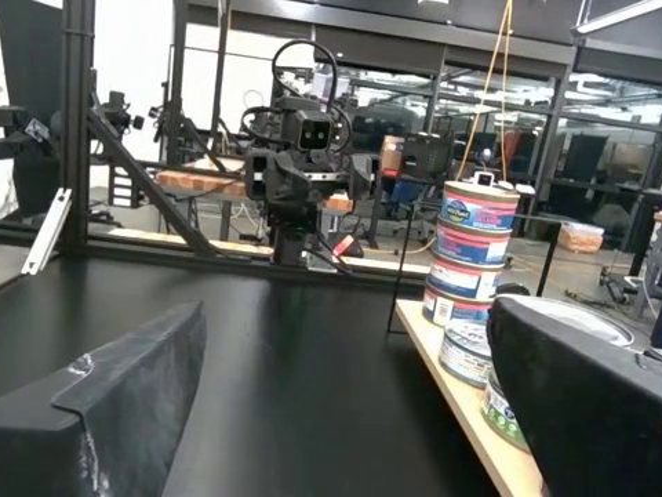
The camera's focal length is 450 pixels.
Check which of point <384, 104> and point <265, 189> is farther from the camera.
Point <384, 104>

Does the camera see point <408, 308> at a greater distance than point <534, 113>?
No

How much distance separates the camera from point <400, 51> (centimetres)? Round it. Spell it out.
Three hundred ninety centimetres

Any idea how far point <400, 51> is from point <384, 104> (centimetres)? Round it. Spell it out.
Forty-six centimetres

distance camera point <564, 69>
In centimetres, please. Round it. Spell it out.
Four hundred two centimetres

